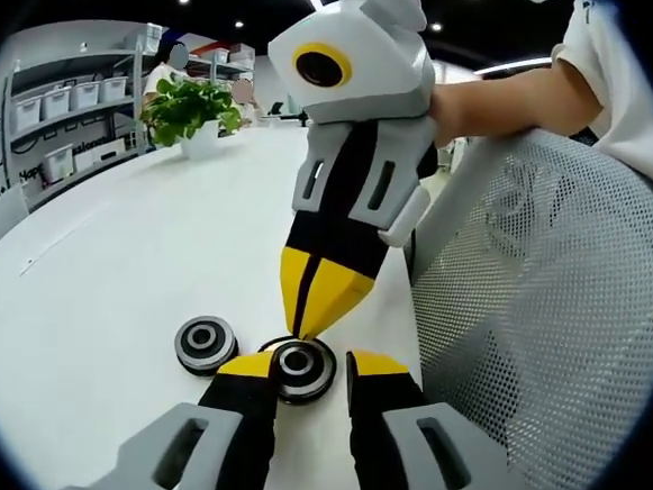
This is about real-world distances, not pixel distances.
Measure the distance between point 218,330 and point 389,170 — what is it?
0.464ft

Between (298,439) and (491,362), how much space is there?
0.13 metres

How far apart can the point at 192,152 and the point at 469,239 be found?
80.4 centimetres

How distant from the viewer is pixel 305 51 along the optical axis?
0.259 ft

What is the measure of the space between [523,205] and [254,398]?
0.22 m

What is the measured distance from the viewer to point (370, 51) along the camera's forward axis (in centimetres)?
7.3

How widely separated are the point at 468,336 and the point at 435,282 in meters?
0.07

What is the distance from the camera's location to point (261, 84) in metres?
4.39

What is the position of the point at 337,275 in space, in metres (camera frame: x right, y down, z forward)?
(0.005, 0.015, 0.111)

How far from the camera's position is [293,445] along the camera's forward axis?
95 millimetres

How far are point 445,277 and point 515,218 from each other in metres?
0.09

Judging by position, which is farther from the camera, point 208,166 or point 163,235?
point 208,166

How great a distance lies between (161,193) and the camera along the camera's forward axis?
398 millimetres

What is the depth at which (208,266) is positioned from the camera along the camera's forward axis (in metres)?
0.22

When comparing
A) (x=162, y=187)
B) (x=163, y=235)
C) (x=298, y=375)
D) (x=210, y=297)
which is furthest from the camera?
(x=162, y=187)

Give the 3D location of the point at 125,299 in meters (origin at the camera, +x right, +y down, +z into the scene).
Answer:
(-0.192, 0.053, 0.163)

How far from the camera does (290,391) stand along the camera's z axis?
4.39 inches

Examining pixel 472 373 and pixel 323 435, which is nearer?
pixel 323 435

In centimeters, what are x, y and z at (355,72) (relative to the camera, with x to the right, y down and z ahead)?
(1.3, -7.6, 8.4)

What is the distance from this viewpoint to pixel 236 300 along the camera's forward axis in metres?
0.19

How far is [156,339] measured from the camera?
13.8 centimetres

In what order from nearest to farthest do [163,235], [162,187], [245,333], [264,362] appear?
[264,362] → [245,333] → [163,235] → [162,187]

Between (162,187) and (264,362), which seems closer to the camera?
(264,362)
